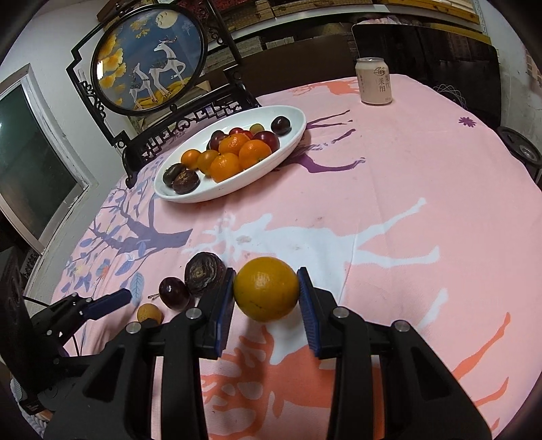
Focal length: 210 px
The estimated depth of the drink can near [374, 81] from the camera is 27.0 cm.
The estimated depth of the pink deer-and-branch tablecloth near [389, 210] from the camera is 15.9 cm.
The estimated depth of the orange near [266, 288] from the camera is 9.8 cm.
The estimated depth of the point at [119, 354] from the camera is 4.7 cm.
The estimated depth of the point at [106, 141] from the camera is 103.5 cm.
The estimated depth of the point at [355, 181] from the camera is 19.6 cm.
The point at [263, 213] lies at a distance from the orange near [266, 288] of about 12.1 cm.
